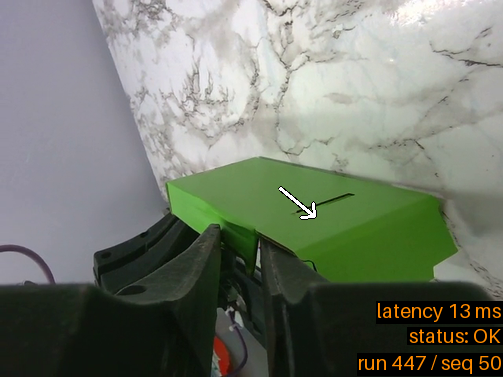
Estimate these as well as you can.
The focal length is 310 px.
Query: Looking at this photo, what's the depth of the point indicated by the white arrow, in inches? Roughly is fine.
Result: 5 inches
